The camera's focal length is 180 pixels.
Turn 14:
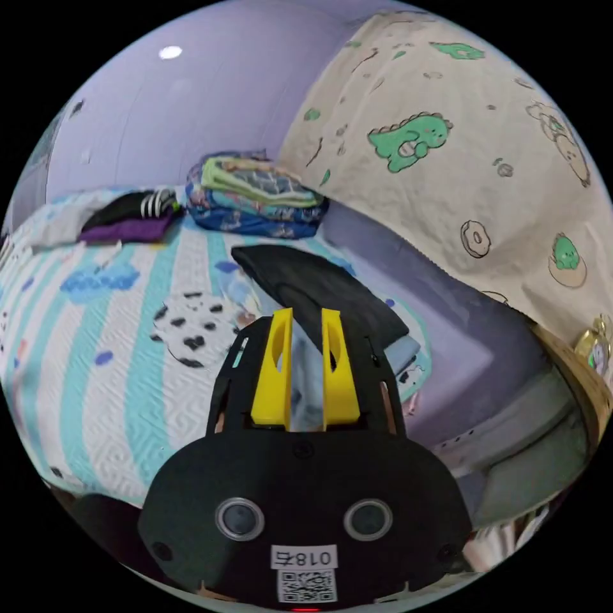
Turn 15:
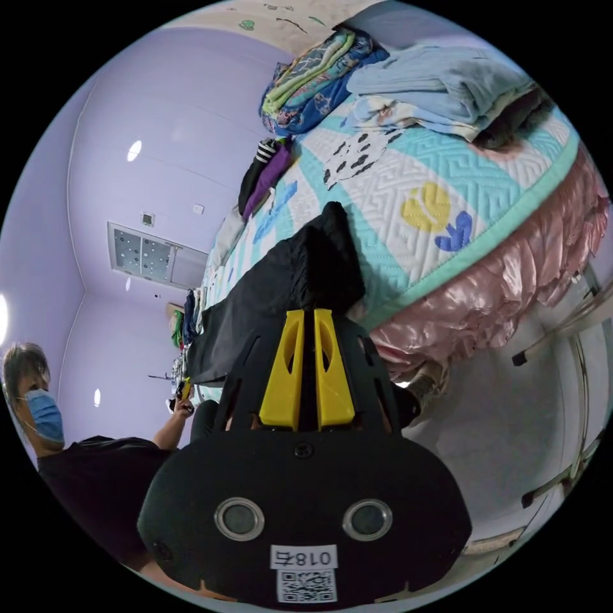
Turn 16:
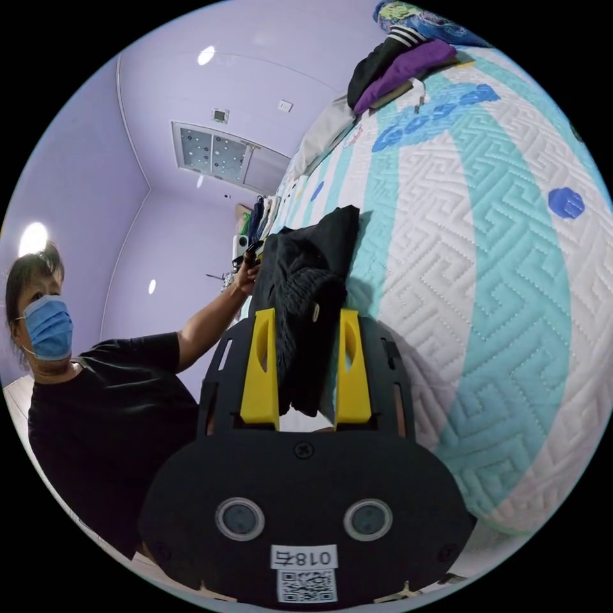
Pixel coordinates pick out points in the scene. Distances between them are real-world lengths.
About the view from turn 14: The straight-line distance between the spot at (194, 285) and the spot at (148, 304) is 5.0in.
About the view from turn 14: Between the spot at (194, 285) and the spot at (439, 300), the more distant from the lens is the spot at (439, 300).
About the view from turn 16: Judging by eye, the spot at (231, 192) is 92.7in from the camera.
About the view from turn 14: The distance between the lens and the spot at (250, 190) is 23.8in.
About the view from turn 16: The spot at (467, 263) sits 3.7in from the camera.
